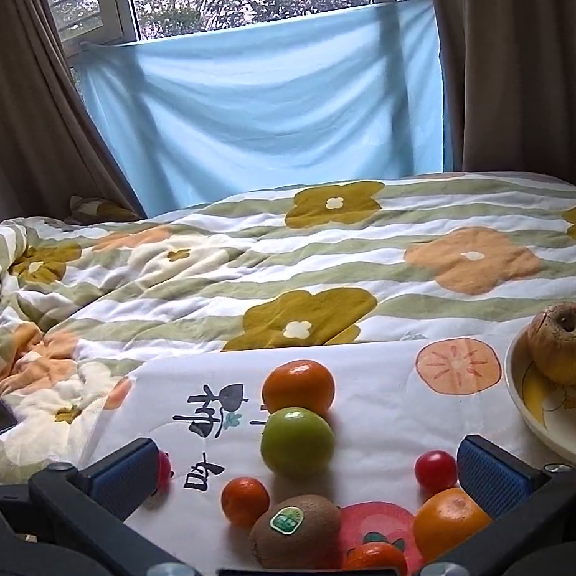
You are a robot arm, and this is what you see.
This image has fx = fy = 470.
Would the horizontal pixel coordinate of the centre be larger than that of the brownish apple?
no
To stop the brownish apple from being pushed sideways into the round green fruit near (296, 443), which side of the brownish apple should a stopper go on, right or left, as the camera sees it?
left
